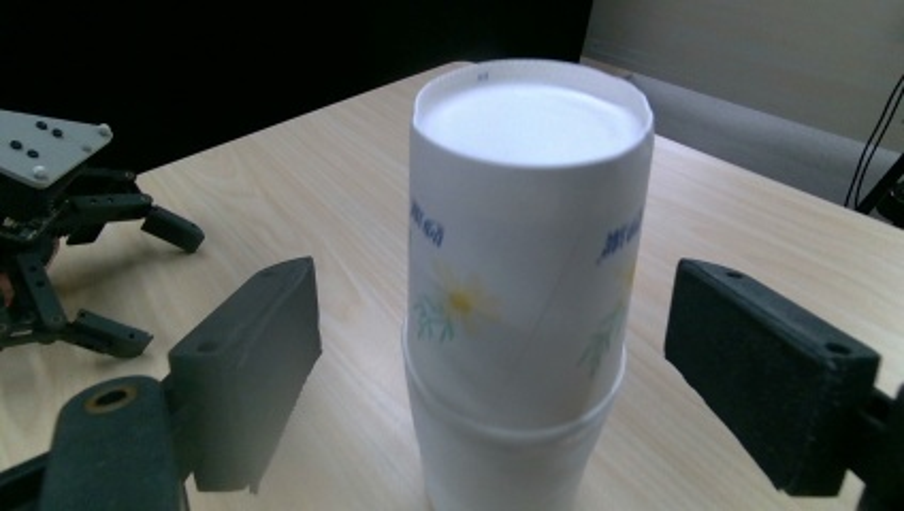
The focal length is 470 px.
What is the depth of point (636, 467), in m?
0.23
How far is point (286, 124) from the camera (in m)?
0.52
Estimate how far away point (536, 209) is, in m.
0.10
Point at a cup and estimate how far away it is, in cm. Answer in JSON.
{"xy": [499, 345], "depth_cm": 12.0}
